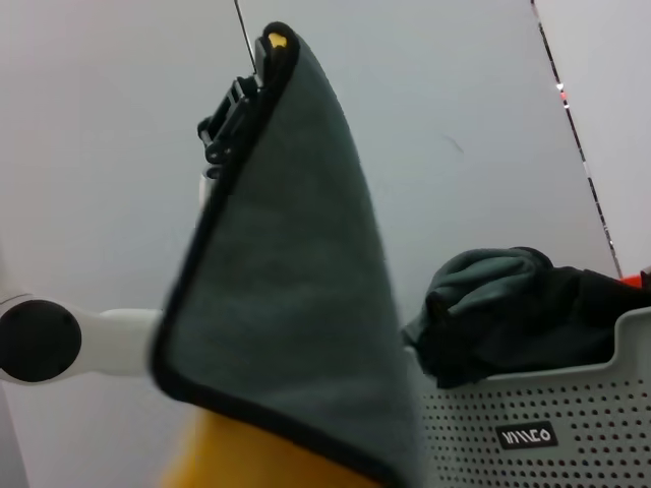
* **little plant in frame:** no
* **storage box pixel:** <548, 426>
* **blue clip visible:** no
